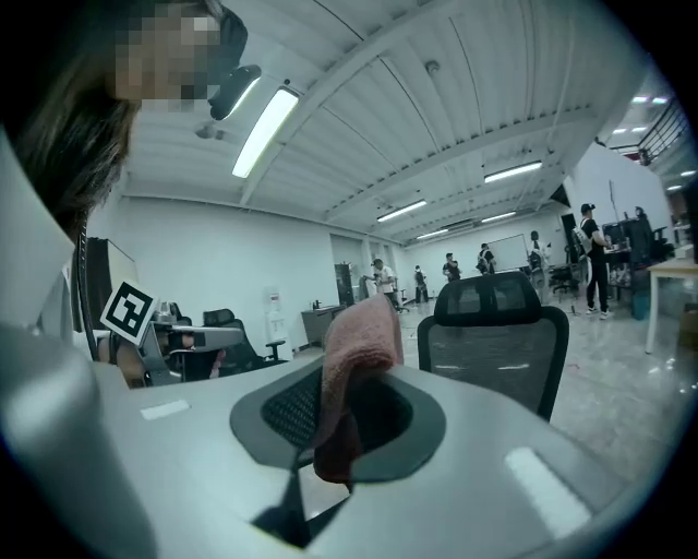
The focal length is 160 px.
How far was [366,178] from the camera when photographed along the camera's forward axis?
274.2 cm

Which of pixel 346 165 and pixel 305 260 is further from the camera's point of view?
pixel 305 260

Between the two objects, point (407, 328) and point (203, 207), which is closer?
point (203, 207)

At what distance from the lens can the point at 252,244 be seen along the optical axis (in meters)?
2.769

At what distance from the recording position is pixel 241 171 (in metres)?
1.565

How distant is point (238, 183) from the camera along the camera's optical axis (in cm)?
222.0

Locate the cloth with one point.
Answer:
(351, 361)

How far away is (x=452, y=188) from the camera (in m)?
3.193

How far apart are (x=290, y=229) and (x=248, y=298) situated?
1683mm

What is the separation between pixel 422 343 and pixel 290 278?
2986 mm

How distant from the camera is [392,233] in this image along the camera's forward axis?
549.0 cm

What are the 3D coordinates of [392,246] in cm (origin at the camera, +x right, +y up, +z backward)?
(164.9, 99.2, -559.4)

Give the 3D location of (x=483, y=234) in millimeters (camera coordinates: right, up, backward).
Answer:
(4478, 1300, -4315)

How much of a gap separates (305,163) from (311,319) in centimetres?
267.8

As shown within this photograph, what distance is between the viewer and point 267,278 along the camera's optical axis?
9.436 ft

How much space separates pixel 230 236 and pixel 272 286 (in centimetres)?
115.1

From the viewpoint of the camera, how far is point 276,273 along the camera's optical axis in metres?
3.016

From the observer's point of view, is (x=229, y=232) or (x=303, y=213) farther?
(x=303, y=213)
